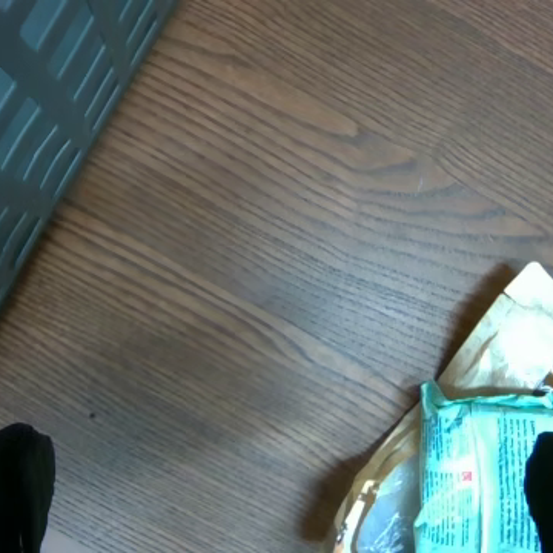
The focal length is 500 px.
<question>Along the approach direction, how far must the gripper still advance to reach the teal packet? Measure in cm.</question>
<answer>12.0 cm.</answer>
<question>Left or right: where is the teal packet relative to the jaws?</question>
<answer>Right.</answer>
